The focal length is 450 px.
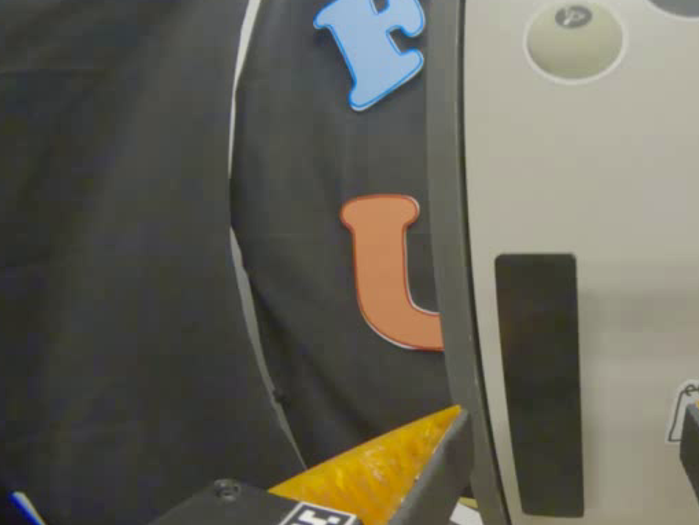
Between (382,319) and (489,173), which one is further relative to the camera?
(382,319)

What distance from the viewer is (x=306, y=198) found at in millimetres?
906

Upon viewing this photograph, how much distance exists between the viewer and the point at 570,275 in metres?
0.17

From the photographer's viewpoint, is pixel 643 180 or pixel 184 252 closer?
pixel 643 180

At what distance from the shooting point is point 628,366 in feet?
0.52

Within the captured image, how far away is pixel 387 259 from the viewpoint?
804 millimetres

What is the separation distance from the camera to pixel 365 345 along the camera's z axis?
0.86 m

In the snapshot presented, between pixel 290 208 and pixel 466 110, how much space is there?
0.77 metres

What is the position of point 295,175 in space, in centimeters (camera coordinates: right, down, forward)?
(-12.0, -19.7, 91.9)

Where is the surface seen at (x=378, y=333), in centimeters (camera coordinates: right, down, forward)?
(4.9, 14.8, 83.4)

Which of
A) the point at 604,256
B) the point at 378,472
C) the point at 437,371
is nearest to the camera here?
the point at 378,472

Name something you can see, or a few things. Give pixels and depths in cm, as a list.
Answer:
- dark vertical handle (540,386): 18.1 cm

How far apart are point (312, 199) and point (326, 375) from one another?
40.3 cm

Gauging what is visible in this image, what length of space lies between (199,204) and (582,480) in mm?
907

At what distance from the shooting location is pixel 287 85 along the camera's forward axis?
3.057ft

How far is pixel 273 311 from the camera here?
38.83 inches

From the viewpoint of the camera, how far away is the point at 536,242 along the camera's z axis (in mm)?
172

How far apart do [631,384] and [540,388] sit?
1.62 inches
